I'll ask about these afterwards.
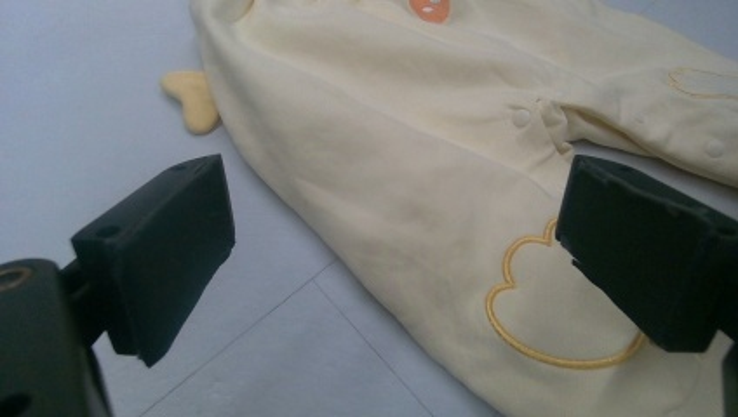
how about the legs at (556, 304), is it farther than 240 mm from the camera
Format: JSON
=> {"answer": false}
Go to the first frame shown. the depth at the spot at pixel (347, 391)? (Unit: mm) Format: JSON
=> {"answer_mm": 150}
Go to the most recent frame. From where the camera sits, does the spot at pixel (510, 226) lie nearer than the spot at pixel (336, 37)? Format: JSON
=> {"answer": true}
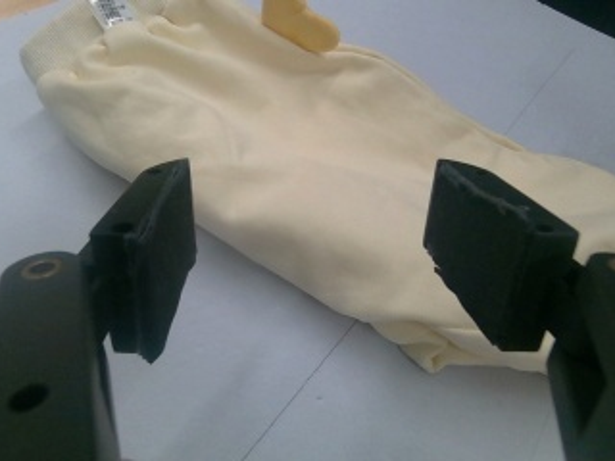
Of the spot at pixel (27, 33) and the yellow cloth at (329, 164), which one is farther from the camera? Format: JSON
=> {"answer": "spot at pixel (27, 33)"}
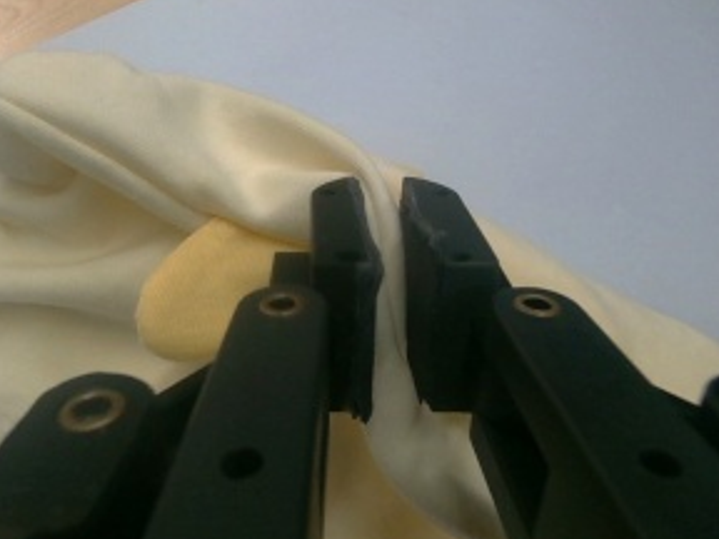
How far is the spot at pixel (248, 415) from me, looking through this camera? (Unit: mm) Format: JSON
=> {"answer_mm": 60}
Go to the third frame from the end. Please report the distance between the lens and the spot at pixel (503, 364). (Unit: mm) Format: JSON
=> {"answer_mm": 145}
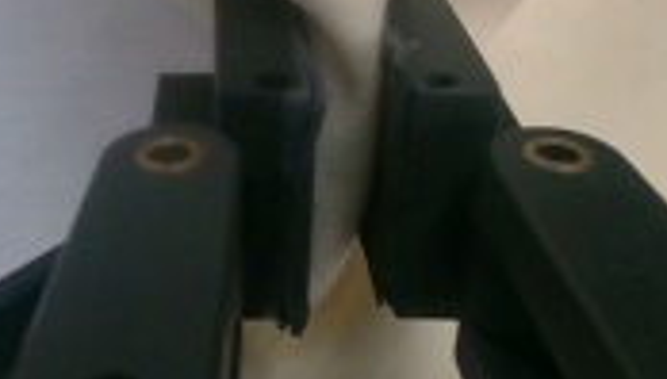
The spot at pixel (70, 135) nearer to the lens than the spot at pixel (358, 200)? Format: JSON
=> {"answer": false}
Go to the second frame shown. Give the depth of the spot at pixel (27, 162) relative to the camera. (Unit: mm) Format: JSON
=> {"answer_mm": 212}
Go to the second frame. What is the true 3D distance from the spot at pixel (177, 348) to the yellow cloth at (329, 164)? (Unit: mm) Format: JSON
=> {"answer_mm": 117}
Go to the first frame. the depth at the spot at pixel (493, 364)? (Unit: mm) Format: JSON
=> {"answer_mm": 146}
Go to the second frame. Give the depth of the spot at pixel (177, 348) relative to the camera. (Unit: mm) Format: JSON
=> {"answer_mm": 177}
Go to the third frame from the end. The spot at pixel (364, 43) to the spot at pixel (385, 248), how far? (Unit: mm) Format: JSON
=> {"answer_mm": 211}
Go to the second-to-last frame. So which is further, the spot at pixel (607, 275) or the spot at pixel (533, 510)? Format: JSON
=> {"answer": "spot at pixel (607, 275)"}
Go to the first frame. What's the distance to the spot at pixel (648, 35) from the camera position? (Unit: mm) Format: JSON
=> {"answer_mm": 285}
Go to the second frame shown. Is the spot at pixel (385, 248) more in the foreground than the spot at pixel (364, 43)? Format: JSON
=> {"answer": true}
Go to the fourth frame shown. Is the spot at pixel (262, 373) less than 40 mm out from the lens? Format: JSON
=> {"answer": false}
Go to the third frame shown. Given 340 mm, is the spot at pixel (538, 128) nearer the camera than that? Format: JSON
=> {"answer": true}
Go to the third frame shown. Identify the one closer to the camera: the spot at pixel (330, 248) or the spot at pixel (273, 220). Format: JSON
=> {"answer": "spot at pixel (330, 248)"}
